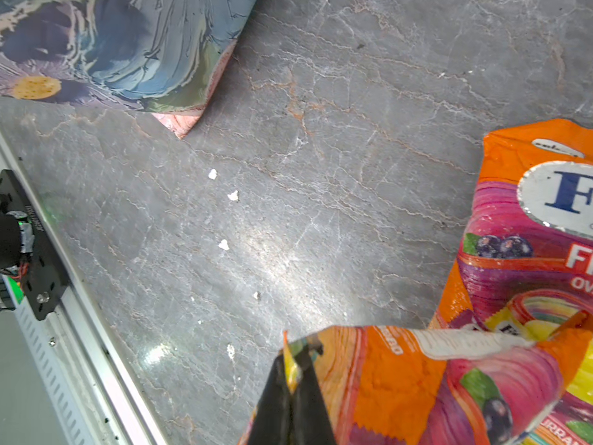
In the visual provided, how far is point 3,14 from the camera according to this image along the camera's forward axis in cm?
11.5

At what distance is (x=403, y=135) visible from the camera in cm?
21.0

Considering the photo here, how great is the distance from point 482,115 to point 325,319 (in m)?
0.16

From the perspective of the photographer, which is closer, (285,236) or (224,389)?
(285,236)

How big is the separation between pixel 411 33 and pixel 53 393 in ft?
1.66

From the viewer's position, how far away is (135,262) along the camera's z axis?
1.069 ft

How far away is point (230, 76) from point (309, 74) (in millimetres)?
76

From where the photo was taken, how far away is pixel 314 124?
0.776 feet

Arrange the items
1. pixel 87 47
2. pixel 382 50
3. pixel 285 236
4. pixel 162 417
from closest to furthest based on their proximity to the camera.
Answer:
pixel 87 47 → pixel 382 50 → pixel 285 236 → pixel 162 417

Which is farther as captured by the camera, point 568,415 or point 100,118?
point 100,118

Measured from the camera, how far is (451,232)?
20.0 centimetres

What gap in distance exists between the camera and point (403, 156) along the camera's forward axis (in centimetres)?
21.1

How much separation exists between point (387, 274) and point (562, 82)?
0.14 meters

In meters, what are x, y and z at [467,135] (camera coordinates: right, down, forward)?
(0.106, -0.051, 0.194)

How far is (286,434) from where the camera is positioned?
0.226 feet

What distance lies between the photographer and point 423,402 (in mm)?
109

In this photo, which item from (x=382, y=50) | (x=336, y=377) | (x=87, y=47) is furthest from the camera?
(x=382, y=50)

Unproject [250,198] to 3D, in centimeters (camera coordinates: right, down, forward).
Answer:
(-3.8, -1.9, 26.4)

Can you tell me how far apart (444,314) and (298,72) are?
0.616ft

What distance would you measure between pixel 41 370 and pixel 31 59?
39.7cm

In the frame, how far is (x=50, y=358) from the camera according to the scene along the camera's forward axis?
387 mm

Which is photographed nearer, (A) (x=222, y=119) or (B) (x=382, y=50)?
(B) (x=382, y=50)

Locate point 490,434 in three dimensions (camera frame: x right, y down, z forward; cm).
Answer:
(6.5, 6.6, 11.4)
